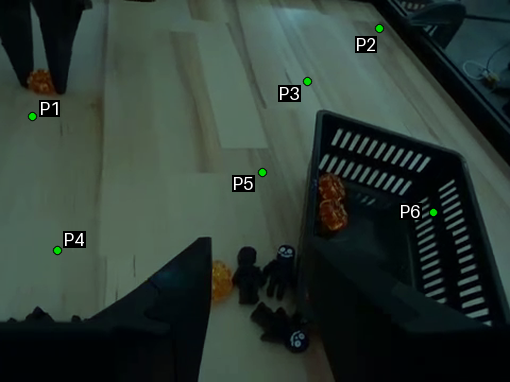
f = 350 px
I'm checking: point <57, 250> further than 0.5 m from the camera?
no
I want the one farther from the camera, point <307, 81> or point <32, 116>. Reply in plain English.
Point <307, 81> is further.
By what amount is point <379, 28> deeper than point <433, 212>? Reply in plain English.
Approximately 0.240 m.
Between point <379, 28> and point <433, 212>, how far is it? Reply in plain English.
About 0.346 m apart.
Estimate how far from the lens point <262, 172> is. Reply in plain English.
The depth is 0.278 m.
